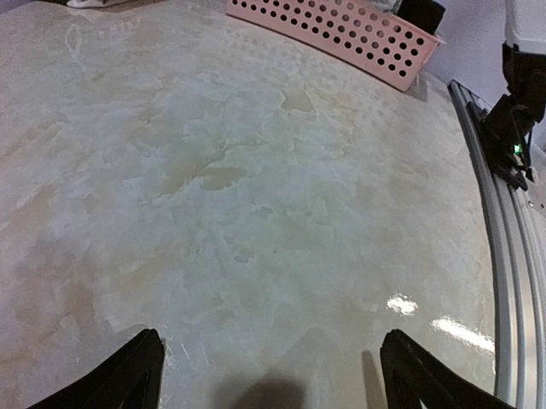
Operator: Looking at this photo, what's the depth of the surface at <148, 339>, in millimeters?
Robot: Around 83 millimeters
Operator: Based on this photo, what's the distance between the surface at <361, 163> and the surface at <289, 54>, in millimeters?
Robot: Around 170 millimeters
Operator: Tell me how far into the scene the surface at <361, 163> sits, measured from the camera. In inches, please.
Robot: Around 7.9 inches
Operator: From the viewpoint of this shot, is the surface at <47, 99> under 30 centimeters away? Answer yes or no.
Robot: Yes
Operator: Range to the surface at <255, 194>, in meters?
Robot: Around 0.157 meters
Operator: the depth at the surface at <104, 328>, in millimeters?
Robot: Around 94 millimeters
